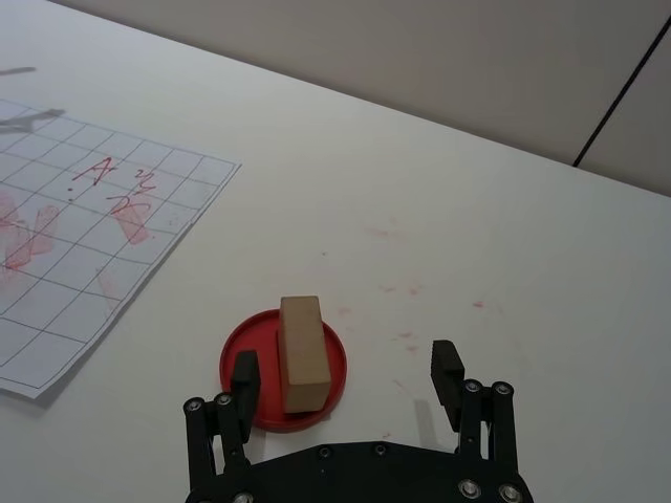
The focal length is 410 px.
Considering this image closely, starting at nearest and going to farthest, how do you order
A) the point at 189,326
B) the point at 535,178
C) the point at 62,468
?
1. the point at 62,468
2. the point at 189,326
3. the point at 535,178

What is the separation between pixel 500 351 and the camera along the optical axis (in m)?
0.246

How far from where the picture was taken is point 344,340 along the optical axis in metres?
0.236

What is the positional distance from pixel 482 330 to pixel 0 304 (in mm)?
275

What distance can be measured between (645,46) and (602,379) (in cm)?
28.3

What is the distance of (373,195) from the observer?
0.330 metres

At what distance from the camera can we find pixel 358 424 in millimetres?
204

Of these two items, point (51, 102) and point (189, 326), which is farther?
point (51, 102)

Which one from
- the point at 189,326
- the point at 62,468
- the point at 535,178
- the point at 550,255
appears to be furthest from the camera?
the point at 535,178

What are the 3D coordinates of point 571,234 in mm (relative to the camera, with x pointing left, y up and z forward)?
(-192, 14, 334)

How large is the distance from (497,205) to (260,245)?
20.1 centimetres

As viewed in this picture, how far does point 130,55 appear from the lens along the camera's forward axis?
42.5cm

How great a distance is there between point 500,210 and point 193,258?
24.4 cm

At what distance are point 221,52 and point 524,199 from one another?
361 millimetres

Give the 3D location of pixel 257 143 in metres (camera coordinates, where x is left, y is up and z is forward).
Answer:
(0.069, 0.094, 0.354)

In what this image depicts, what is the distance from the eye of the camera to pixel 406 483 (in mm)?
100

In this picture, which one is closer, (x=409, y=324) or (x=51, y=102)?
(x=409, y=324)

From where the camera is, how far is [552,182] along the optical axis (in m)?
0.383

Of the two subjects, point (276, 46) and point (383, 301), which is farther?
point (276, 46)

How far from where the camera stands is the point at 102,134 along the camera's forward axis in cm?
33.1

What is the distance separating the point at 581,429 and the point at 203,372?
0.203 meters

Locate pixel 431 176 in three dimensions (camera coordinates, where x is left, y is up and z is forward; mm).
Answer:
(-82, 66, 359)

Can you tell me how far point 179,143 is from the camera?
0.338m
